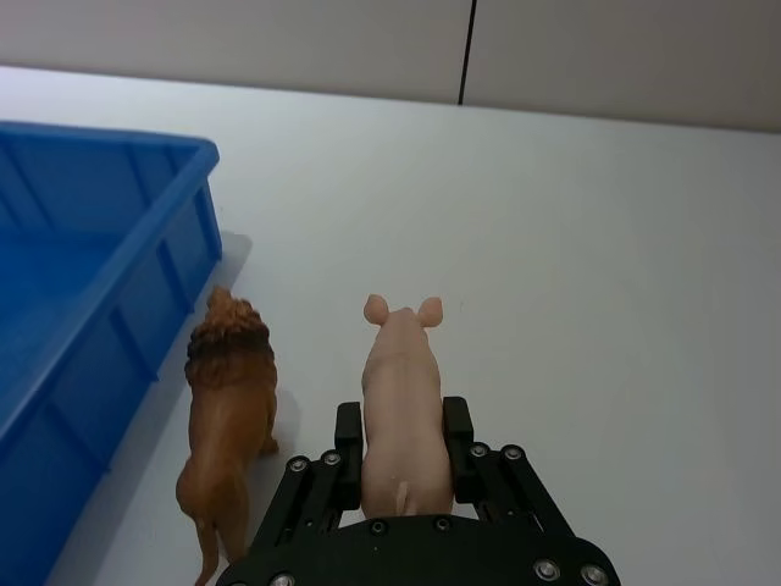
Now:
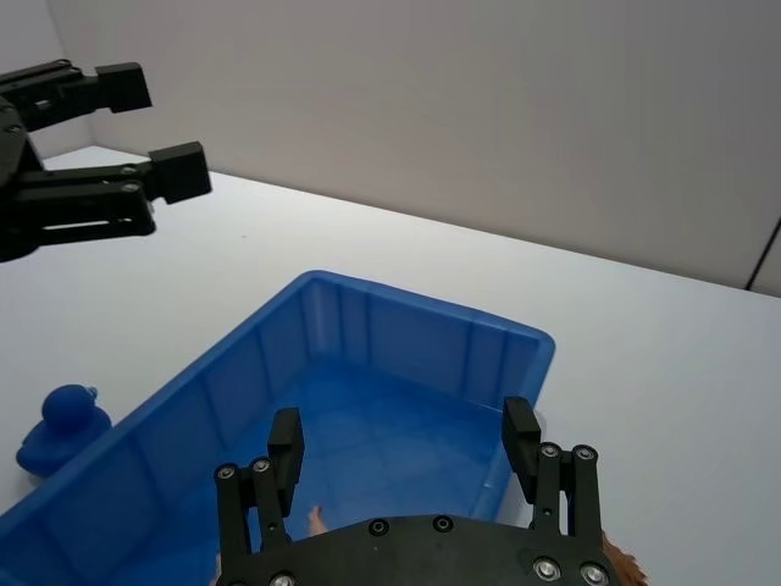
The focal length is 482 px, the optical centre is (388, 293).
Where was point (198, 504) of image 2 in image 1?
out of view
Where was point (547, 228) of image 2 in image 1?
[271, 70]
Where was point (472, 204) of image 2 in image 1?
[187, 53]
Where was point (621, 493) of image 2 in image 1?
[319, 287]
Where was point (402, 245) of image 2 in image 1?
[108, 107]
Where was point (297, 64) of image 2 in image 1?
out of view
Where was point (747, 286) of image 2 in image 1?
[459, 100]
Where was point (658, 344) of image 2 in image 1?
[371, 159]
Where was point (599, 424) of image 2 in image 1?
[306, 235]
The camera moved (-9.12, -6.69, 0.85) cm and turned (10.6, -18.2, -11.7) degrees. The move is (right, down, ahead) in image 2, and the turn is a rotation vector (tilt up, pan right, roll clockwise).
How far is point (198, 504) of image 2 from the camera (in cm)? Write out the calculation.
Match in image 1: out of view, so can't triangulate
Depth by eye ≈ 27.3 cm
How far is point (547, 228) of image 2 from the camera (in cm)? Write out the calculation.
Match in image 1: (271, 70)
Lens distortion: small
Without the rotation = (271, 70) rotated by (-10.6, 18.2, 11.7) degrees = (463, 170)
Parallax in x = 463 - 547 = -84 px
Pixels from centre = 463 - 388 = 75 px
Depth = (focal length * move right - pixels from centre * move ahead) / parallax = (482 * (-9.12) - 75 * 0.85) / (-84) = (-4395.84 - 63.75) / (-84) = -4459.59 / (-84) = 53.1 cm
